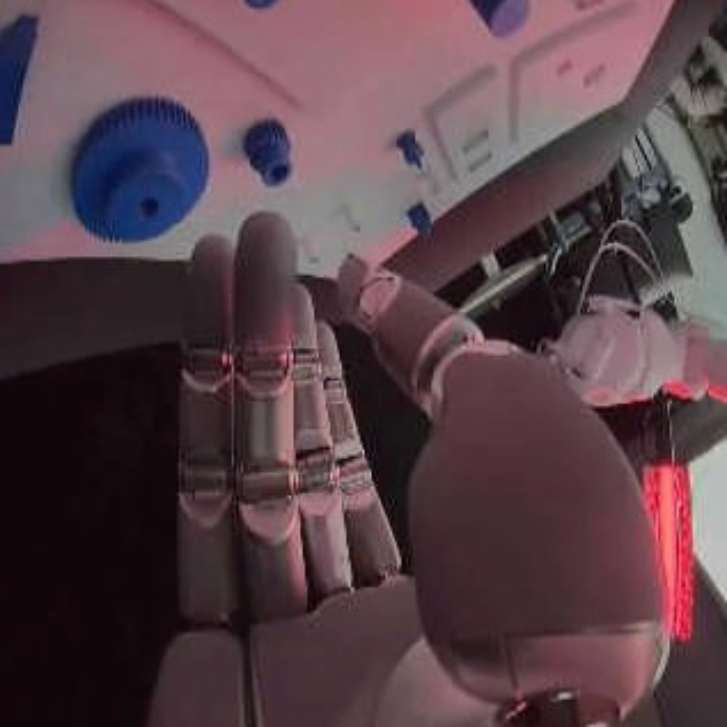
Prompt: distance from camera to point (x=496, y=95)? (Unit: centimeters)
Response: Its depth is about 17.8 cm.

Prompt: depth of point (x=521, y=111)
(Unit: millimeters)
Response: Roughly 201 mm.

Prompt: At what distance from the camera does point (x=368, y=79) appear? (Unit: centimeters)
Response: 13.6 cm from the camera.

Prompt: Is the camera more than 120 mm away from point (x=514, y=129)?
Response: Yes.

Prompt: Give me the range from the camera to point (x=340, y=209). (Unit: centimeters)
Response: It's 23.8 cm away.

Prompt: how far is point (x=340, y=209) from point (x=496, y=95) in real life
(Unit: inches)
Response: Just about 5.4 in.

